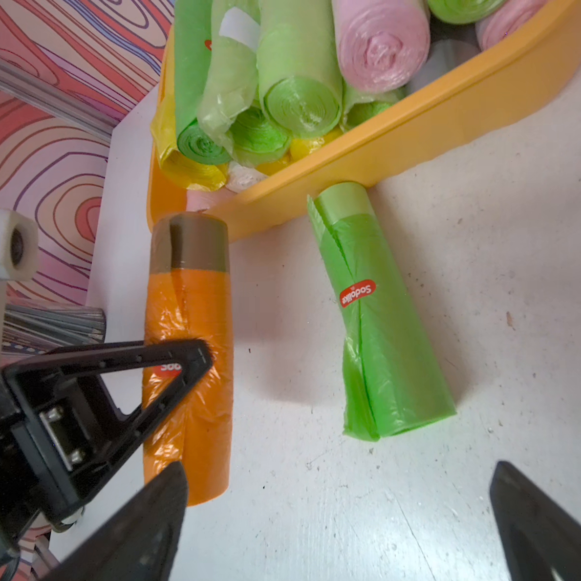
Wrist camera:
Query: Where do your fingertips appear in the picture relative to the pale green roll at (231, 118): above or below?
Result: Below.
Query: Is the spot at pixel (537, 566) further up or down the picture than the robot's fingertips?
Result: Down.
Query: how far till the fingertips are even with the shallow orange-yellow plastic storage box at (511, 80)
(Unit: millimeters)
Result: About 106 millimeters.
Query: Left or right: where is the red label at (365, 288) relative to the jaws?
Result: Right.
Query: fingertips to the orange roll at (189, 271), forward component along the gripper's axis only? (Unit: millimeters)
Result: About 106 millimeters.
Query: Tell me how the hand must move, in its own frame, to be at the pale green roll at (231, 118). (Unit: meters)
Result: 0.064 meters left; 0.087 meters up; 0.154 meters forward.
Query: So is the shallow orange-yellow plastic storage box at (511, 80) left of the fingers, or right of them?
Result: Right.
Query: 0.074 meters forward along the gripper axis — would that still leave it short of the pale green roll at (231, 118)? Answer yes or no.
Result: Yes.
